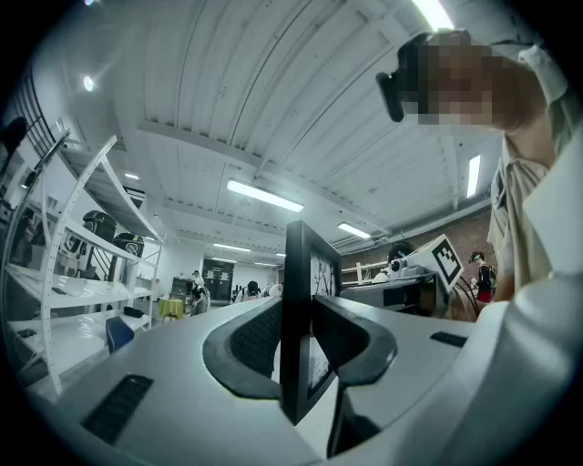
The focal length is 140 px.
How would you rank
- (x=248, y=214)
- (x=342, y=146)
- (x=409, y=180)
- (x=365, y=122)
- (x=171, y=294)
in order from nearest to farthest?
(x=365, y=122) → (x=342, y=146) → (x=409, y=180) → (x=248, y=214) → (x=171, y=294)

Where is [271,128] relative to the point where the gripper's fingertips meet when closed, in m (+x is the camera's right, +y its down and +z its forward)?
(-0.265, -1.243, 1.260)

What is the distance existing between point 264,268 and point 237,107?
612.2 centimetres

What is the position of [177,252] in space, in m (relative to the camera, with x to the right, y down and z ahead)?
(-4.800, 0.887, 4.621)

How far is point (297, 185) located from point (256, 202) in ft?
3.664

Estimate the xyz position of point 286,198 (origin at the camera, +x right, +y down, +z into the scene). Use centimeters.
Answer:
(-11.5, -48.6, 203.2)

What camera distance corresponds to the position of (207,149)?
1325 millimetres

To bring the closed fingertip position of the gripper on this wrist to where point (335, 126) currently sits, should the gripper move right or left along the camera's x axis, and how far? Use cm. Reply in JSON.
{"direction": "right", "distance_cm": 46.5}

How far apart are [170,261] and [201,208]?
3648 mm

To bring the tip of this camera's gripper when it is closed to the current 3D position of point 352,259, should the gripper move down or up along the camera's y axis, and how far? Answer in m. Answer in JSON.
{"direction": "down", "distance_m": 0.986}

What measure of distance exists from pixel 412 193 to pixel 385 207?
2.177ft

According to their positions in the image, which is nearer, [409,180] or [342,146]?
[342,146]

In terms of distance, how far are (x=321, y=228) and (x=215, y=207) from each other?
278.6 centimetres

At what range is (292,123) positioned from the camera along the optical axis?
4.291 feet

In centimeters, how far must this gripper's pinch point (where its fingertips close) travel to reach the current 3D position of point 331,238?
461.3

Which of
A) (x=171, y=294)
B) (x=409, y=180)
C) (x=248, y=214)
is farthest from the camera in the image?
(x=171, y=294)

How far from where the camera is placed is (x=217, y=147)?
4.556 ft

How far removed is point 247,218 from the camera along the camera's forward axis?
3.384m

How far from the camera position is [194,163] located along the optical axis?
5.630ft

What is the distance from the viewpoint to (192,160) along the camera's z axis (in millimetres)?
1662

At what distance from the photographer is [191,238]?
4.231m

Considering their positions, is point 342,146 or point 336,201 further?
point 336,201

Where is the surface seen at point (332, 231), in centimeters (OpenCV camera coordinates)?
(115.9, 1.7, 401.7)

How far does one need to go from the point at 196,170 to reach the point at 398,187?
3528mm

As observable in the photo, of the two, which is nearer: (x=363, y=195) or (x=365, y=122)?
(x=365, y=122)

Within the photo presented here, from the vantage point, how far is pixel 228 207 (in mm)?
2877

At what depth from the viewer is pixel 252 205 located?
2.824 metres
